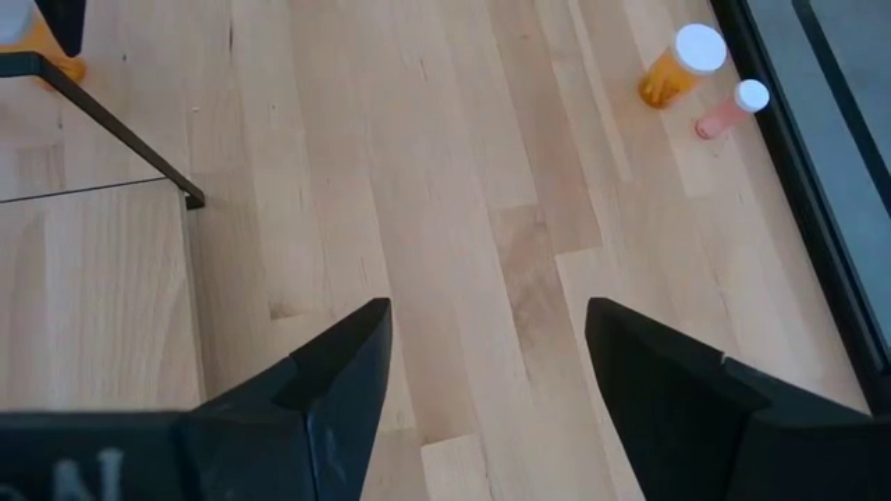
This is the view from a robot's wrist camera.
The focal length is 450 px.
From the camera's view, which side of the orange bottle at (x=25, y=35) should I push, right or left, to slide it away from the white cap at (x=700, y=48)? Right
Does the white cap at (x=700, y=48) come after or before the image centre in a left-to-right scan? After
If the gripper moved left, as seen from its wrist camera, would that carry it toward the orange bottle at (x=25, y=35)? Yes
